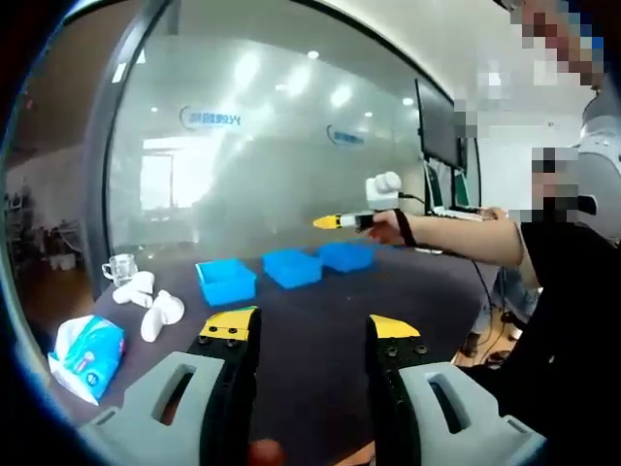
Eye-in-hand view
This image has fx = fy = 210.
**depth of point (480, 134)**
235.1 cm

**Please verify whether the lens is less than 70 cm from point (350, 298). Return a boolean.**
true

**What is the depth value of point (158, 240)?**
56.2 cm

**What's the z-distance of point (428, 161) from the camera?**
88.2 cm

**Please tell me the depth of point (188, 126) as seen from the camera.**
56.8 cm

**What's the distance to point (309, 386) from the camera position?**
18.8 cm

**Work out how far point (204, 121) is from the camera's viewpoint.**
59.7 cm

